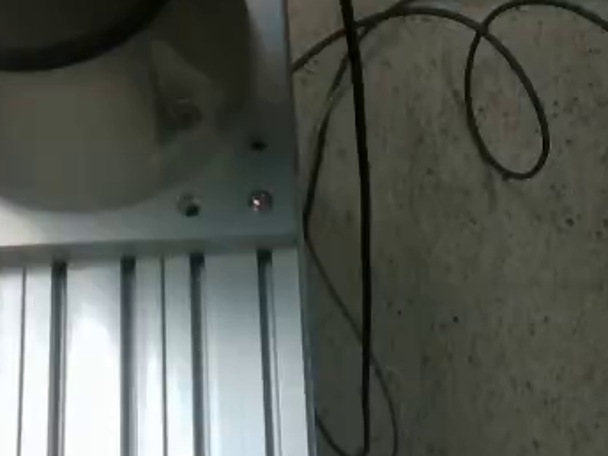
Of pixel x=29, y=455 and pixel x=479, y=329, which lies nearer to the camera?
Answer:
pixel x=29, y=455
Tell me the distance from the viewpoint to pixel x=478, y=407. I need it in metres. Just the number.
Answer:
1.26
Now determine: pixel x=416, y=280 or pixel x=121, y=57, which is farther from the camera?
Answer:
pixel x=416, y=280
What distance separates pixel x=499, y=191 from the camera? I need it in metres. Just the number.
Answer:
1.37
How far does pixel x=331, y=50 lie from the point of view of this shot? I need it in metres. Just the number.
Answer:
1.45
